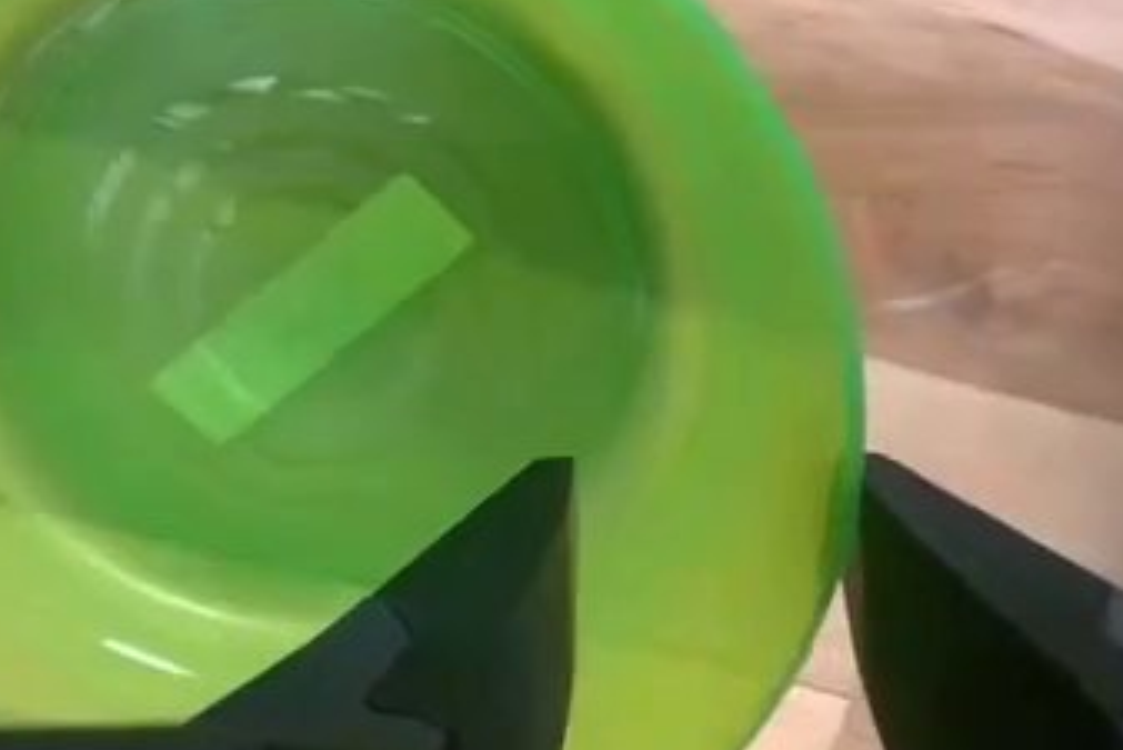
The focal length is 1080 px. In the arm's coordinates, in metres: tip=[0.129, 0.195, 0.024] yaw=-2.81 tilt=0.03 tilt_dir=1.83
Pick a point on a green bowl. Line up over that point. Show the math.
Green bowl: pixel (174, 181)
Where the gripper would land: (703, 395)
Error right in the image: about -0.062 m
Error up in the image: about 0.026 m
Image right, in the arm's axes = (cos(yaw), sin(yaw)) = (cos(-2.81), sin(-2.81)) = (-0.946, -0.326)
Image up, in the arm's axes = (-sin(yaw), cos(yaw)) = (0.326, -0.946)
Move = error right * image right + error up * image up = -0.062 * (-0.946, -0.326) + 0.026 * (0.326, -0.946) = (0.067, -0.004) m
Goal = tip + move = (0.129, 0.195) + (0.067, -0.004) = (0.196, 0.191) m
Distance to move = sqrt(0.067^2 + (-0.004)^2) = 0.067 m
Already lined up (within 0.02 m)? 0.067 >= 0.02, so no
